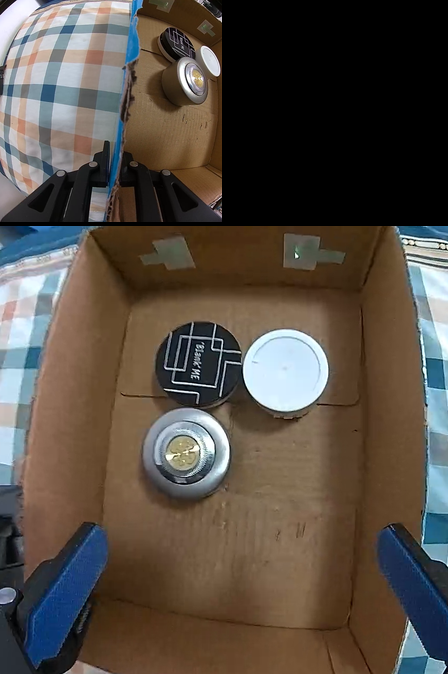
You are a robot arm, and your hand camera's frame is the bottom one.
How wide should I open the fingers to get around the white jar near (286,373) (cm)? Digits only. Answer: 6.9
Need depth of the white jar near (286,373) from the camera. In cm, please. Digits only. Answer: 25.3
How far away does the silver tin near (187,455) sit from the point where this was shot (cm)? Digits only. Answer: 23.9
